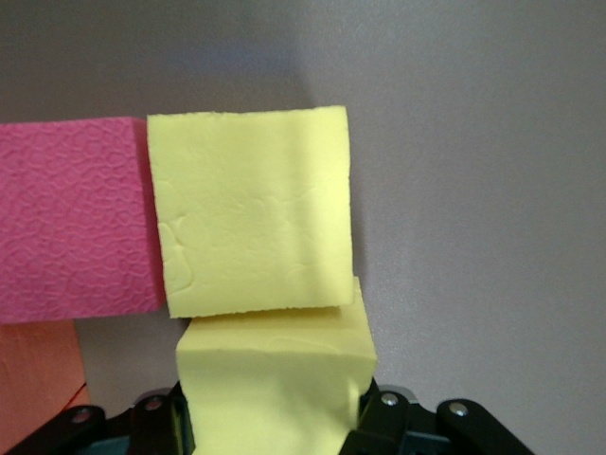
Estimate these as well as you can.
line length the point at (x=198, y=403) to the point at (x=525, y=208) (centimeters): 16.6
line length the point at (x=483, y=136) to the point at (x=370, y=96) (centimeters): 5.6
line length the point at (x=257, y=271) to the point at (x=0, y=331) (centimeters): 9.7
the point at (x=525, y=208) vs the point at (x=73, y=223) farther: point at (x=525, y=208)
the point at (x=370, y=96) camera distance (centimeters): 16.4
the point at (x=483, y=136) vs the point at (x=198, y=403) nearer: point at (x=198, y=403)
